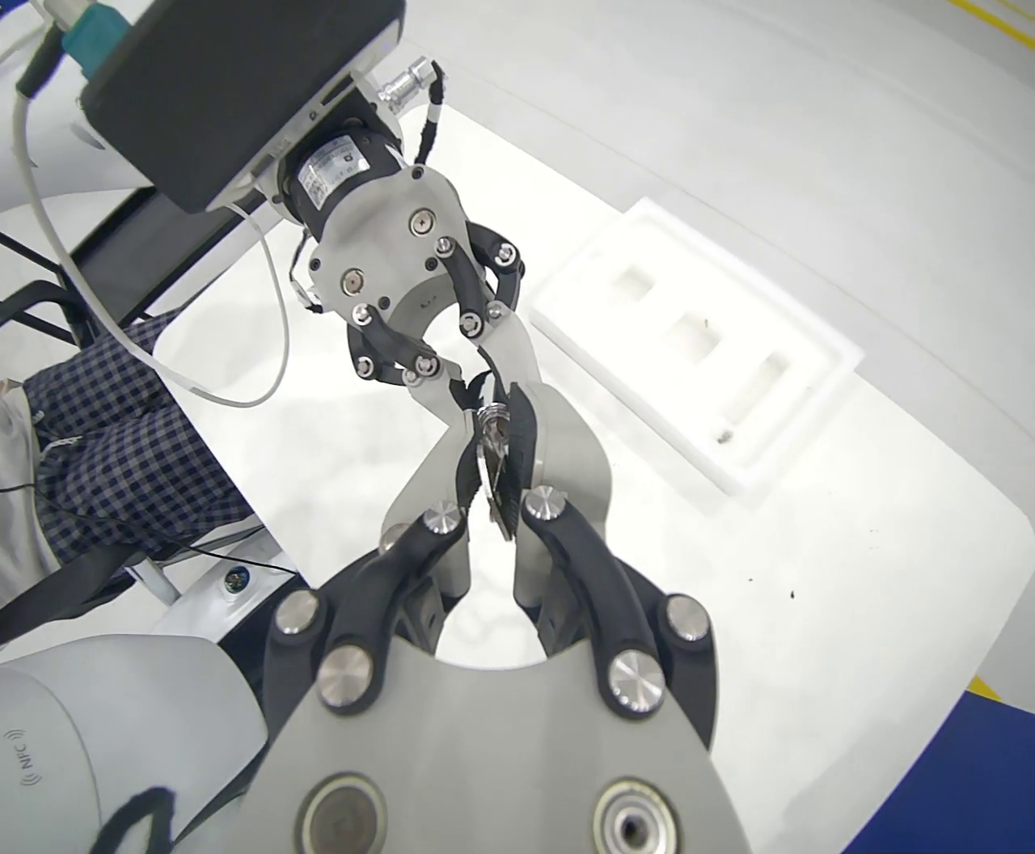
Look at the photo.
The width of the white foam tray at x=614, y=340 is 21 cm.
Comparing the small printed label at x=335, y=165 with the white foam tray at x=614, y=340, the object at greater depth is the white foam tray.
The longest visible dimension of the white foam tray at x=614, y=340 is 31 cm.
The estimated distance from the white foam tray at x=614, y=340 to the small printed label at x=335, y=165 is 33 cm.
